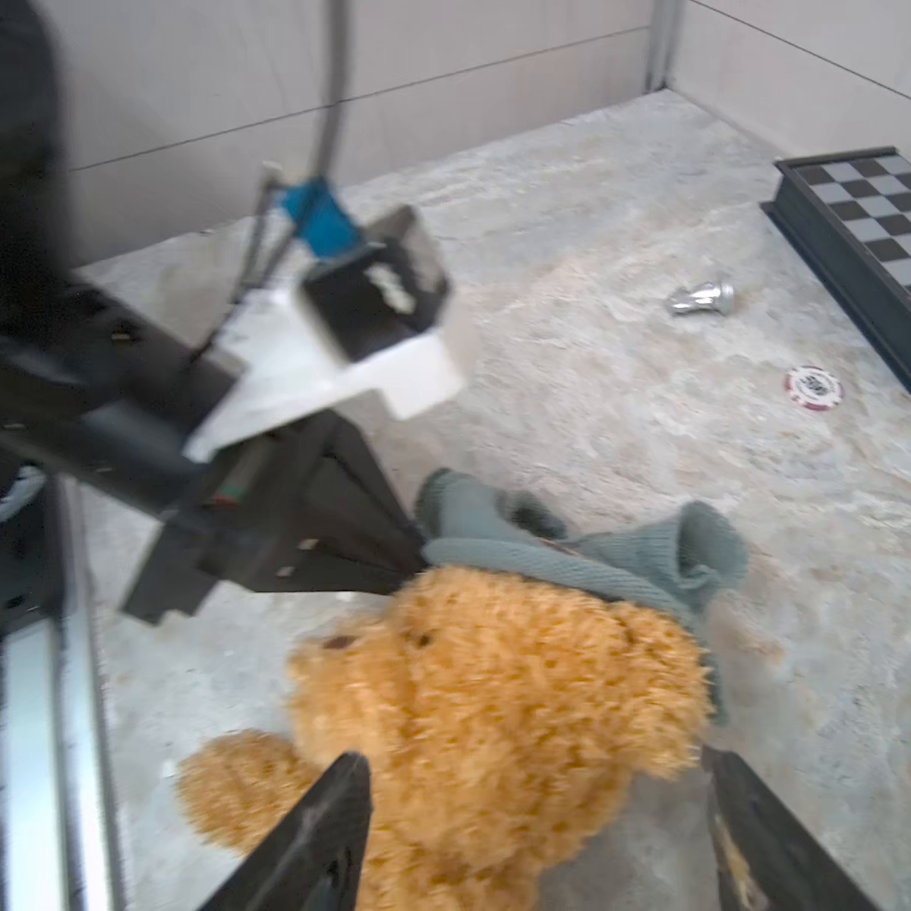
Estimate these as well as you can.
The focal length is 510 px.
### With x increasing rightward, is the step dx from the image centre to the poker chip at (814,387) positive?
yes

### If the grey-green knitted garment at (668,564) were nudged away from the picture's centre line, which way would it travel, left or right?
right

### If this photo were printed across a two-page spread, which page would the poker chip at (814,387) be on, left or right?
right

